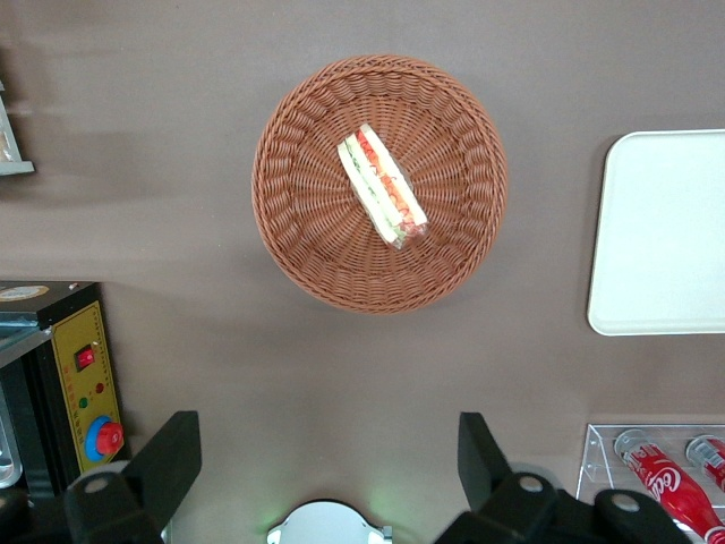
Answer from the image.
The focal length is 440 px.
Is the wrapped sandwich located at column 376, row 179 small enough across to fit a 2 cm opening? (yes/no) no
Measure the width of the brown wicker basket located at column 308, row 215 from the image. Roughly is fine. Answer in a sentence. The brown wicker basket located at column 308, row 215 has a width of 29 cm.
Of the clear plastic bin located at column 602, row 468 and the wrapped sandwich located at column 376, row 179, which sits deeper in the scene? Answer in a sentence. Between the clear plastic bin located at column 602, row 468 and the wrapped sandwich located at column 376, row 179, the greater distance from the camera belongs to the clear plastic bin.
